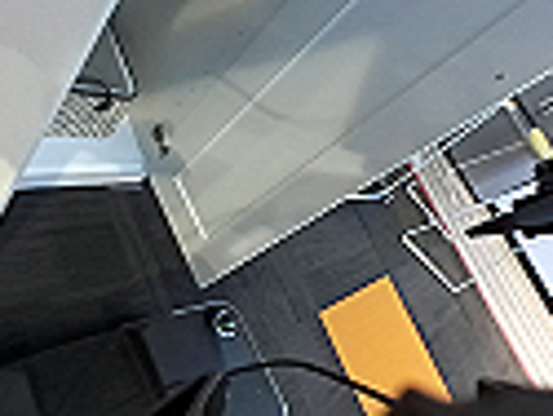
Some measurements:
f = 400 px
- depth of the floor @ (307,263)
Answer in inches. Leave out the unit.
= 62.3
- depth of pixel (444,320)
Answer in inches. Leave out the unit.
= 83.6
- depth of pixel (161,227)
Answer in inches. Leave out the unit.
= 47.6
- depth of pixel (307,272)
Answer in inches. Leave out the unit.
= 61.3
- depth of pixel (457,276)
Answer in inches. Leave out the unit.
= 99.5
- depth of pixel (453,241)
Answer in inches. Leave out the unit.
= 108.3
